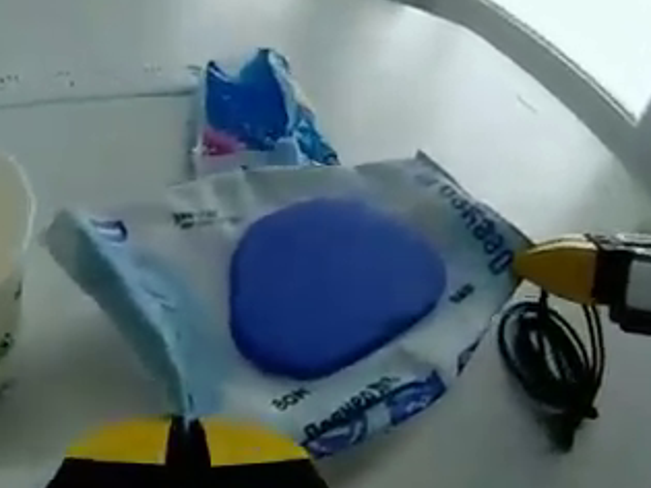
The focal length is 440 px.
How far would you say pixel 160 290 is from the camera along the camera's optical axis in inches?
5.23

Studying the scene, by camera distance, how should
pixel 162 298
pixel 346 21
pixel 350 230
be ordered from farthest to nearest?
1. pixel 346 21
2. pixel 350 230
3. pixel 162 298

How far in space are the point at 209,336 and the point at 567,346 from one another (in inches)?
12.53

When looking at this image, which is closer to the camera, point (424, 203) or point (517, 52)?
point (424, 203)

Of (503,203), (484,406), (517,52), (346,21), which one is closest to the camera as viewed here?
(484,406)

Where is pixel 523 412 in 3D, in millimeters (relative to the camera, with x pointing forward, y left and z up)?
(258, -139, -110)

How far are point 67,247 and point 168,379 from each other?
0.053 m

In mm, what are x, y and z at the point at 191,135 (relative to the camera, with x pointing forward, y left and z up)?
(301, 96, 79)

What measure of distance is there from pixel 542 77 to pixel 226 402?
2.451 meters

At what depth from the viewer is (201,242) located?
15.6cm

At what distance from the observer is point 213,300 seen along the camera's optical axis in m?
0.145

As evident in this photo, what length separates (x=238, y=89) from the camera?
312mm

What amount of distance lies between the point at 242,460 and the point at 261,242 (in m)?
0.091

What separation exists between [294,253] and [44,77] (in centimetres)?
27.5

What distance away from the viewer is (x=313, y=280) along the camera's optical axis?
16.3cm

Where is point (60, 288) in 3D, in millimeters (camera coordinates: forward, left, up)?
(181, 124, -23)

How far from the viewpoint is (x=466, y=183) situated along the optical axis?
0.434 meters

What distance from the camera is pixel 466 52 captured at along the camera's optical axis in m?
0.958

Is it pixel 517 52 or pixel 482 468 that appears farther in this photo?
pixel 517 52

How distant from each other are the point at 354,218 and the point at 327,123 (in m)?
0.227

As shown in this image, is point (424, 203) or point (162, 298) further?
point (424, 203)

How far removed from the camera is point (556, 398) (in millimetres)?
278

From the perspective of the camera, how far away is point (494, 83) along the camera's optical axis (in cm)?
84.4
